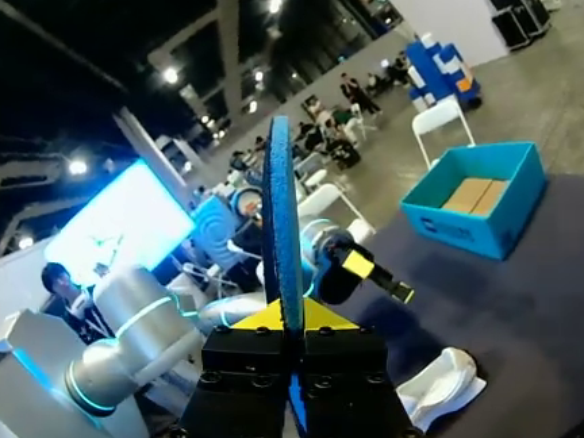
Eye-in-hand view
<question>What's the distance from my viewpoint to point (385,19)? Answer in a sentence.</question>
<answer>The distance between the lens and point (385,19) is 547 cm.</answer>
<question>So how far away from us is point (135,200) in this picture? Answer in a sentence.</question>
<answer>Relative to the camera, point (135,200) sits at a depth of 176 cm.</answer>
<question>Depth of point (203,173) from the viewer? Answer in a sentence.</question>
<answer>The distance from the camera to point (203,173) is 637 cm.</answer>
